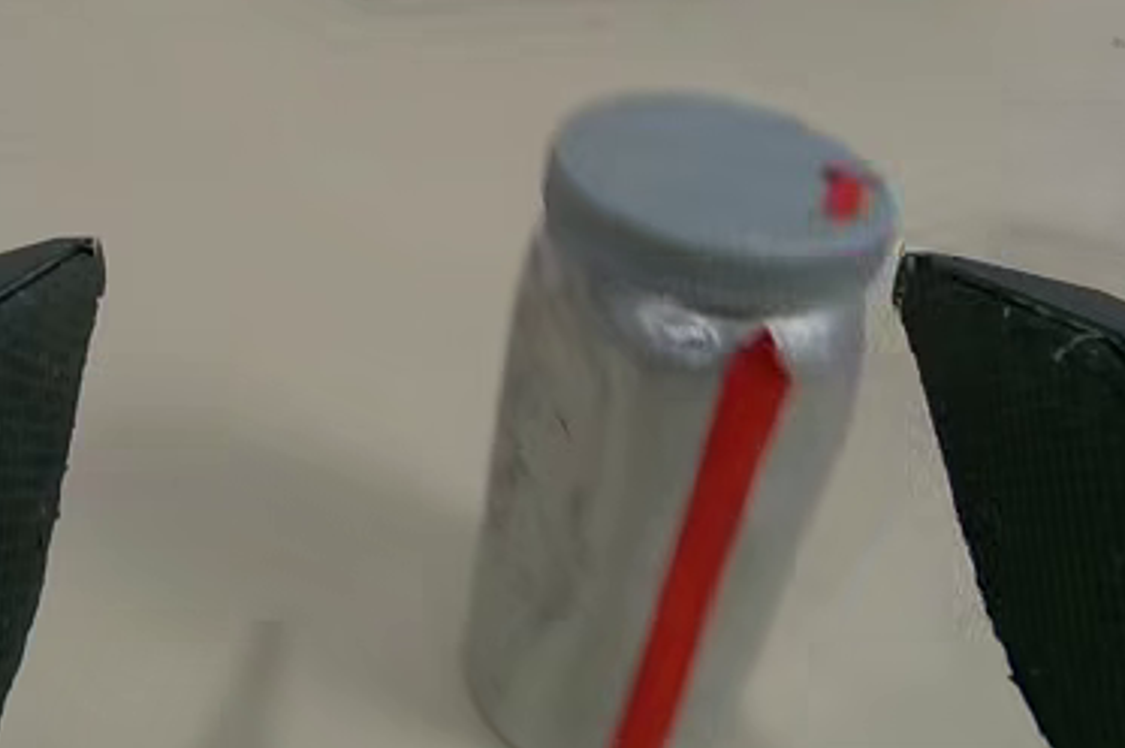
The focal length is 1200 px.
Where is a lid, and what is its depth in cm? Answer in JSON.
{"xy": [716, 185], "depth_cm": 15.3}
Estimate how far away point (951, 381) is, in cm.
9.3
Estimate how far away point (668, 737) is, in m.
0.18
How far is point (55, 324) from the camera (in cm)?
9.0
